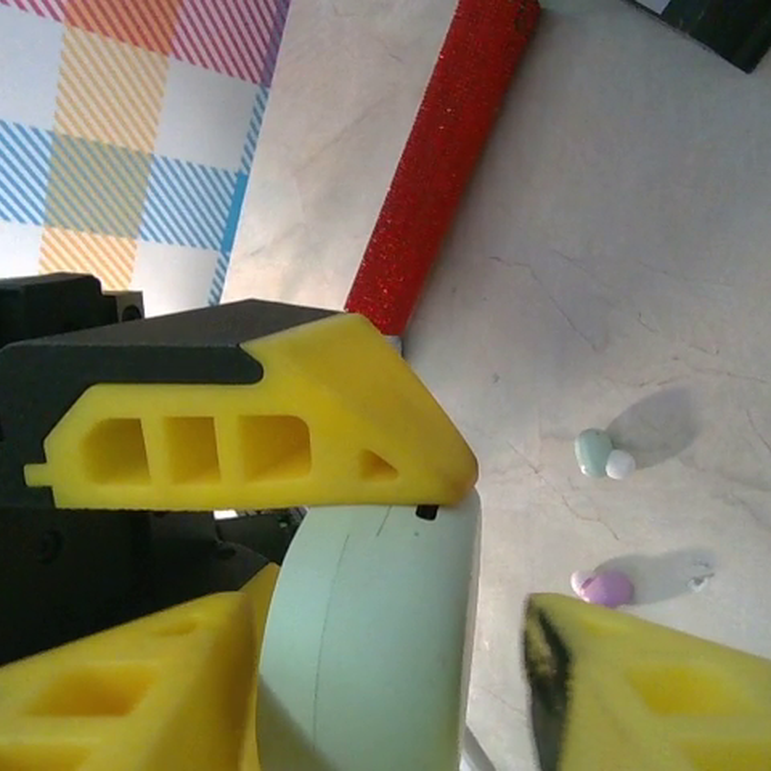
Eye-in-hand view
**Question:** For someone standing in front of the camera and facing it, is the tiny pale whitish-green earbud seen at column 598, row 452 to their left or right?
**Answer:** left

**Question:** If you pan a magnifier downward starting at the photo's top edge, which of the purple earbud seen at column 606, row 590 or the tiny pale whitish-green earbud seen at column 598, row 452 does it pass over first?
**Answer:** the tiny pale whitish-green earbud

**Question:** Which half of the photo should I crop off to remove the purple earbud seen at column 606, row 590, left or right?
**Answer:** right

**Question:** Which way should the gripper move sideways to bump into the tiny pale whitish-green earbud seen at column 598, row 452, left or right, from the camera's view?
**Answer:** right

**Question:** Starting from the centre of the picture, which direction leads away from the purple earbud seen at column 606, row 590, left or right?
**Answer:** left

